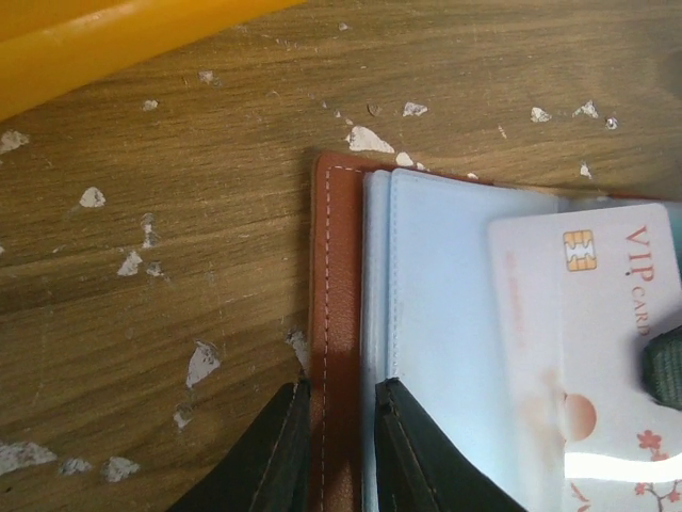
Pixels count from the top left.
the spot at 432,325 distance from the brown leather wallet at 335,256	1.2 inches
the white-pink credit card at 596,341 distance from the spot at 591,474	1.4 inches
the spot at 69,462 distance from the spot at 28,322	1.1 inches
the spot at 471,53 distance from the spot at 156,446	5.5 inches
less depth (the spot at 28,322 vs the spot at 432,325)	the spot at 28,322
sensor-to-white-pink credit card at 596,341 distance	4.6 inches
distance to the spot at 471,53 minus distance to the spot at 265,204	1.2 inches
